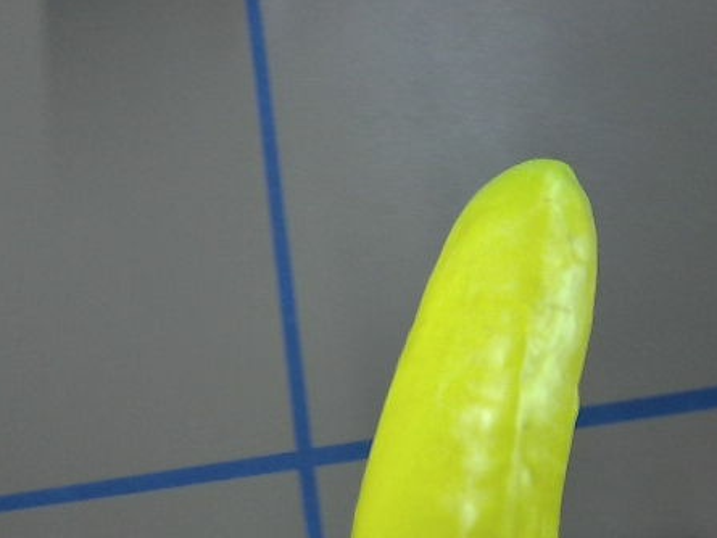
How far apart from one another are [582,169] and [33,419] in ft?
1.228

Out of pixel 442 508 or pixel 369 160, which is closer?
pixel 442 508

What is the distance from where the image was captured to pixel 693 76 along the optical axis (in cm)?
39.6

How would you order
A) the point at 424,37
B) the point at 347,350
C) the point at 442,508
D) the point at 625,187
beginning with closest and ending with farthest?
the point at 442,508
the point at 625,187
the point at 347,350
the point at 424,37

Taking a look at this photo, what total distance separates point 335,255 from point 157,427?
0.152 meters

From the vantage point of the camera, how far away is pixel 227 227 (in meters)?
0.468

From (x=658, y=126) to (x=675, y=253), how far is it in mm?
70

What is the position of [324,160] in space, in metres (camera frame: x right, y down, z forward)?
(-0.021, -0.066, 0.457)

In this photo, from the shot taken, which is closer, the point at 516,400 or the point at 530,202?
the point at 516,400

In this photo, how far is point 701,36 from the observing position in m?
0.399

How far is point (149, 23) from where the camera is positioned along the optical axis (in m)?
0.529

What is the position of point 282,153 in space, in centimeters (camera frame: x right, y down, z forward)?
(-4.7, -7.2, 46.8)

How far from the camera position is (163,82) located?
51.3cm

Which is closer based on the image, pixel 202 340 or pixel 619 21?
pixel 619 21

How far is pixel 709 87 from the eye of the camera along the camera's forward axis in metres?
0.391

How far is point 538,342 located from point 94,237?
0.411 m

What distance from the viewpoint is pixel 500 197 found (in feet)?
0.585

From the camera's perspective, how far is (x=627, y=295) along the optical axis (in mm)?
380

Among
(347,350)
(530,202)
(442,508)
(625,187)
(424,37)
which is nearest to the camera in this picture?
(442,508)

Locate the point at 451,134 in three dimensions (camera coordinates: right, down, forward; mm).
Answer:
(54, -78, 433)

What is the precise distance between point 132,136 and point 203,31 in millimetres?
85

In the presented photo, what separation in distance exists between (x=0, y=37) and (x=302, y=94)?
0.264m

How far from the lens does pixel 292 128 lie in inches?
18.50
